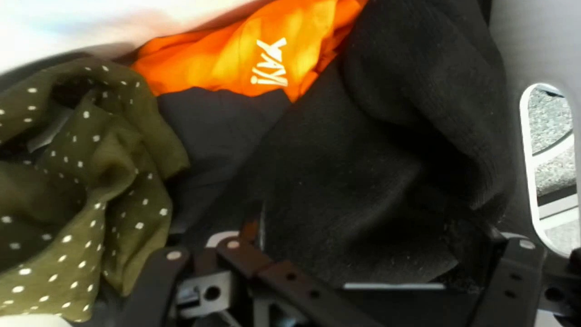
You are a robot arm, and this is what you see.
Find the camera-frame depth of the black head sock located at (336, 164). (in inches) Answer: 7.3
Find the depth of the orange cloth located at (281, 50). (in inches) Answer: 7.6
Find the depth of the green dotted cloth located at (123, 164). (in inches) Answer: 7.2
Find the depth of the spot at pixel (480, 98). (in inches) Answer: 6.3
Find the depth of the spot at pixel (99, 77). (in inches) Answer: 8.0
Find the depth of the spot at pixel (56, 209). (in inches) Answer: 7.6
